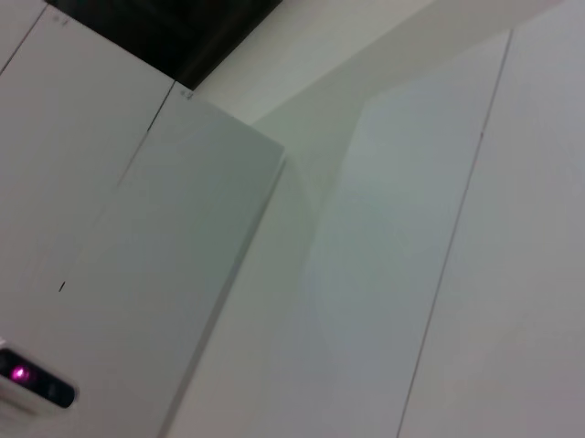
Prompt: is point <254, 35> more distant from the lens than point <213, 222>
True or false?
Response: true

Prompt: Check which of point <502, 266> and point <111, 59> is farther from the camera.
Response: point <111, 59>

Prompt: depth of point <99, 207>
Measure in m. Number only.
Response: 1.20

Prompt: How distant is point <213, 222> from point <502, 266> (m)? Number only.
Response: 0.81

